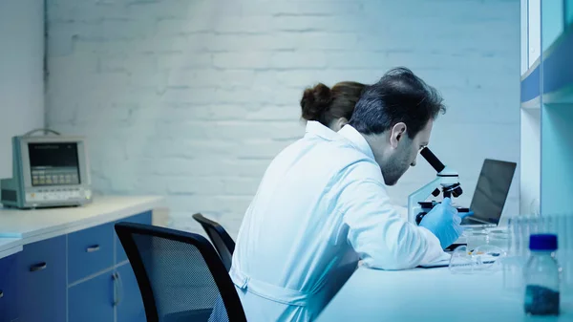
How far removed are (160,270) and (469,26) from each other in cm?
254

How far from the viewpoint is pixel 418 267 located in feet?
6.91

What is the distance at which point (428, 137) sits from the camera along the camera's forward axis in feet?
7.66

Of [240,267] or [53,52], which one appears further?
[53,52]

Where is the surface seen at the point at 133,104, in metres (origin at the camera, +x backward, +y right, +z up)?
(-4.16, -0.86, 0.32)

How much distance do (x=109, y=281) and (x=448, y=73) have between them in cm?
202

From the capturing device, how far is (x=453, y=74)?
3922 millimetres

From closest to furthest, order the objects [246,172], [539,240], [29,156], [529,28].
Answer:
[539,240] → [529,28] → [29,156] → [246,172]

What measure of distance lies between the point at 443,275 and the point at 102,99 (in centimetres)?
272

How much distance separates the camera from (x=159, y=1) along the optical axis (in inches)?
162

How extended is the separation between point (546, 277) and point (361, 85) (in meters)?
1.92

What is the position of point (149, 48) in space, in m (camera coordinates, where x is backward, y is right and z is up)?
(-4.14, -0.76, 0.63)

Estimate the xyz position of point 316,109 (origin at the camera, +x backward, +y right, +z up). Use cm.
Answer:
(-322, 13, 22)

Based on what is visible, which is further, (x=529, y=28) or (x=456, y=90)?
(x=456, y=90)

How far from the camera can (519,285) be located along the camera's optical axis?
175cm

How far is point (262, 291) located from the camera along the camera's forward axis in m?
2.02

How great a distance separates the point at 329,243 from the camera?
196 centimetres

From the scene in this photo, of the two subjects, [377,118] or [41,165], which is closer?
[377,118]

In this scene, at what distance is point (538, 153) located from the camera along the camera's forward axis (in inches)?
118

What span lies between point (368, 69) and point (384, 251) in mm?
2169

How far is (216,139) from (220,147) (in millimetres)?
48

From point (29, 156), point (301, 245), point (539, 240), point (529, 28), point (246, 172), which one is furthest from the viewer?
point (246, 172)

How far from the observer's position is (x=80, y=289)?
3172mm
